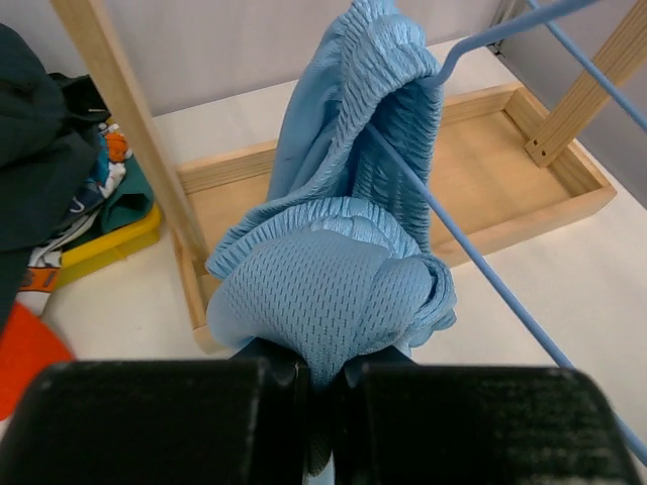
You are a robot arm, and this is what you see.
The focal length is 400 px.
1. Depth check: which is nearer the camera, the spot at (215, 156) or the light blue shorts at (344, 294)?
light blue shorts at (344, 294)
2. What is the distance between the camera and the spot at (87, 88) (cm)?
47.6
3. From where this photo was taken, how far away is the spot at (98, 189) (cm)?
41.5
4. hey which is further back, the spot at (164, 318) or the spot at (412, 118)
spot at (164, 318)
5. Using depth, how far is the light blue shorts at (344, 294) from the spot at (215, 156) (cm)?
46.3
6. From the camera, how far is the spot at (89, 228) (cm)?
44.7
